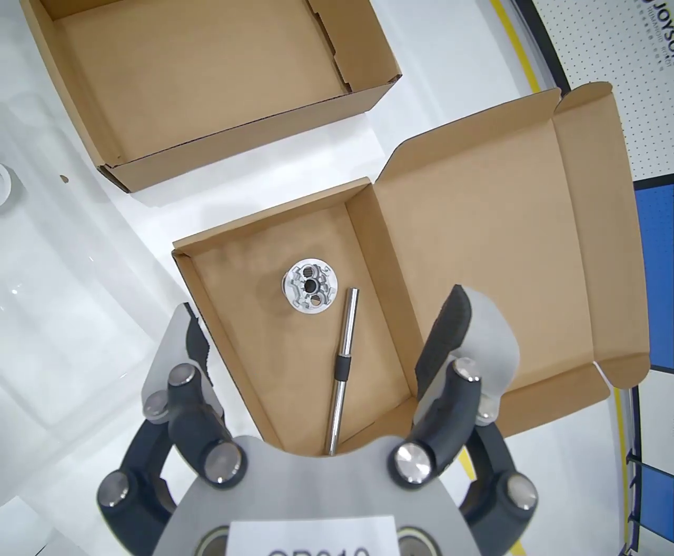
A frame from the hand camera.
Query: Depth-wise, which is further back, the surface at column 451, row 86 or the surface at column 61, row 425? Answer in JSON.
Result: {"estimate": "surface at column 451, row 86"}
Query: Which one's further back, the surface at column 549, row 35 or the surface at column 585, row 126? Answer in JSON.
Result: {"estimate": "surface at column 549, row 35"}
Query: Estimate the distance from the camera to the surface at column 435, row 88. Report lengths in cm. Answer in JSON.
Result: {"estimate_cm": 95.9}
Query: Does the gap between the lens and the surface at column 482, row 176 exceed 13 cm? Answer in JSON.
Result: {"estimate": true}
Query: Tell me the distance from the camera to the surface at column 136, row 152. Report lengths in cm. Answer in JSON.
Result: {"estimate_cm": 24.7}
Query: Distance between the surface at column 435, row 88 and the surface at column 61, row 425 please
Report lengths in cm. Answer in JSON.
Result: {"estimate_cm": 135.6}
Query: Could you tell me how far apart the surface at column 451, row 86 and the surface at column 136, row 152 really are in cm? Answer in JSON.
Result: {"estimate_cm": 121.0}
